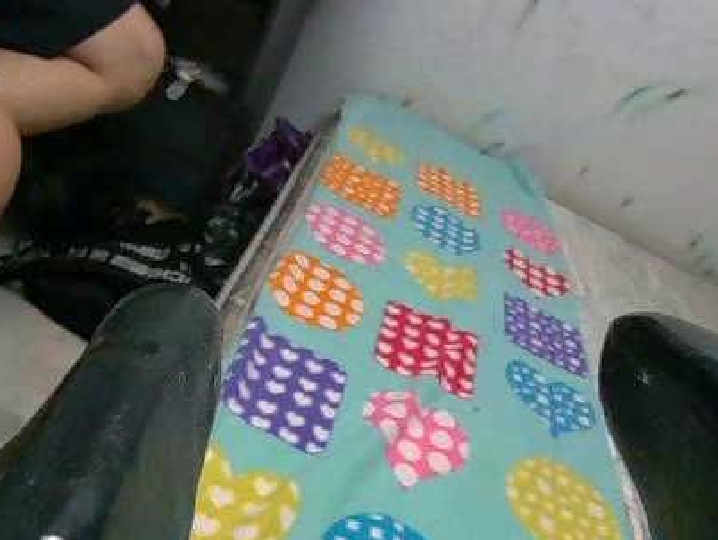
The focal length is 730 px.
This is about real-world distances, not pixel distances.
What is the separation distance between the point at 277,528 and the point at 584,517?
1.132 ft

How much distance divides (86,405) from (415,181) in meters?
1.168

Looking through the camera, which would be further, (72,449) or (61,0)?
(61,0)

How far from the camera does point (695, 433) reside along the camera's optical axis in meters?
0.076

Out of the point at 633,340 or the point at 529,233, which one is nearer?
the point at 633,340

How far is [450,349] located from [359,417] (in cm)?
20.8

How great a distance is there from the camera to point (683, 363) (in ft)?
0.263

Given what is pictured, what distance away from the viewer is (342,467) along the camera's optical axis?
2.016 feet

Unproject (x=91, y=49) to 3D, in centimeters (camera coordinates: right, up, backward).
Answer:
(-31.4, 25.9, -85.8)

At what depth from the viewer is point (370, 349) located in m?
0.776

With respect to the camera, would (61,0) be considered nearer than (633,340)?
No

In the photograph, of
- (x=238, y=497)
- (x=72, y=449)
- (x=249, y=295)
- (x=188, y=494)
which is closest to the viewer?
(x=72, y=449)

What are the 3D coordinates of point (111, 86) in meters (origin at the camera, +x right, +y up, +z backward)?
(-0.300, 0.222, -0.884)

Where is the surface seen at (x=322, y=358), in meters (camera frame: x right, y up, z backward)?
(-0.036, -0.090, -0.726)

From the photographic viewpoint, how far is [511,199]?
137.5 cm

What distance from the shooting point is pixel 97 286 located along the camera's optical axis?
1.134 meters

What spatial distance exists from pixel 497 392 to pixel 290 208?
1.223ft

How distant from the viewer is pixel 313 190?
1.015 metres

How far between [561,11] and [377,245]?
0.732m

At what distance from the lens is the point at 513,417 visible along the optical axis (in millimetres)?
798

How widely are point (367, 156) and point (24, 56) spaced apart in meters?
0.550

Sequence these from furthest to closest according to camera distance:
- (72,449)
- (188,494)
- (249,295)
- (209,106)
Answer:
(209,106), (249,295), (188,494), (72,449)

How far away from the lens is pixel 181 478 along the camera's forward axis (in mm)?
80
